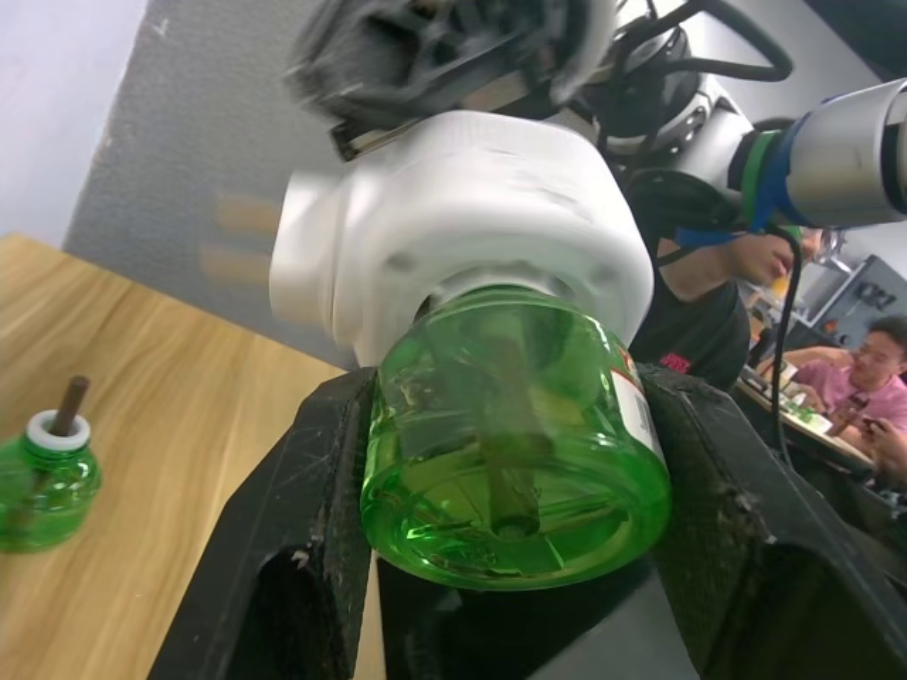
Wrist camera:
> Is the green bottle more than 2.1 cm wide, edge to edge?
Yes.
